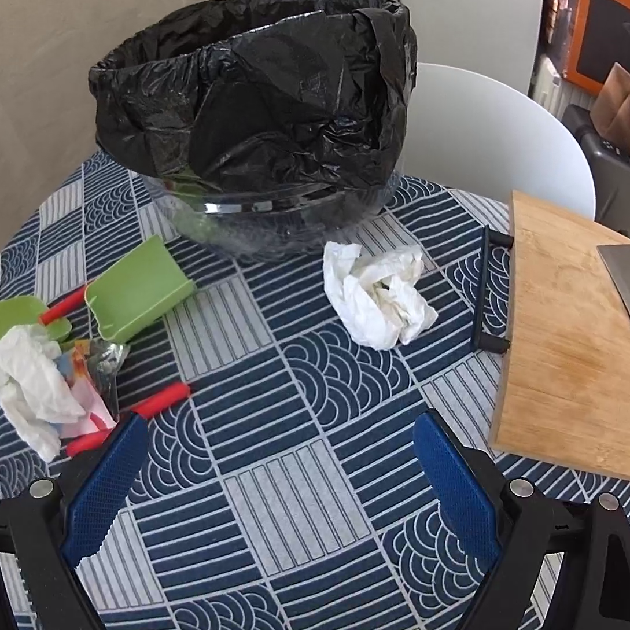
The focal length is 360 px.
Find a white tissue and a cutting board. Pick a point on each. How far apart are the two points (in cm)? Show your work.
White tissue: pixel (372, 294), depth ≈ 21.8 cm
Cutting board: pixel (571, 305), depth ≈ 21.4 cm
Gap in the image plane ≈ 17.9 cm
Depth gap = 21.8 - 21.4 = 0.4 cm
Total distance = √(gap in the image plane² + depth gap²) = √(17.9² + 0.4²) = 17.9 cm
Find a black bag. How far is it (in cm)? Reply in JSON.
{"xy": [269, 91], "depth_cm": 13.7}
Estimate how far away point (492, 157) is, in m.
0.363
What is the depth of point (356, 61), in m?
0.129
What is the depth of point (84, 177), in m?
0.446
